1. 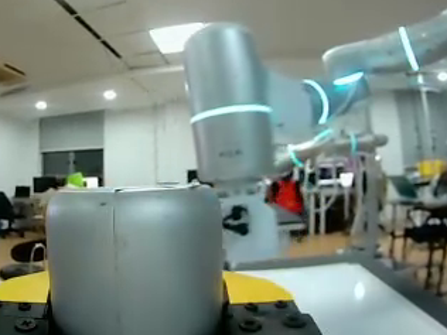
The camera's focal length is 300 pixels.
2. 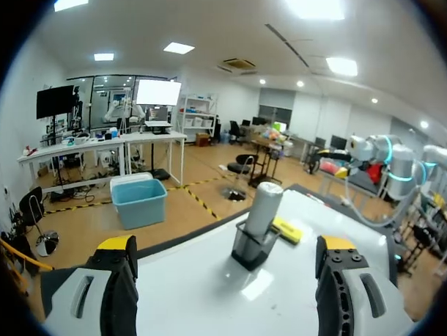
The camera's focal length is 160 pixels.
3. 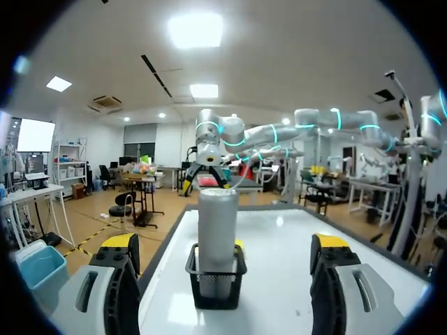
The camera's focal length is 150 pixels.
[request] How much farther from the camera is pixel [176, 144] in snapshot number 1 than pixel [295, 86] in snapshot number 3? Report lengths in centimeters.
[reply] 265 cm.
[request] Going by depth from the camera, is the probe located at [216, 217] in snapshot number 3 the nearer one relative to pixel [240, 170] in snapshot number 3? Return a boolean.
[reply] True
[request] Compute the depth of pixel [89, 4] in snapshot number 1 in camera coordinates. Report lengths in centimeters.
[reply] 225 cm.
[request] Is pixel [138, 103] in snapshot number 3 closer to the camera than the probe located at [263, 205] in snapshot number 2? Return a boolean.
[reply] False
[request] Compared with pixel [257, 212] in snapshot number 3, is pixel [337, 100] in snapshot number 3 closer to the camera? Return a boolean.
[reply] False
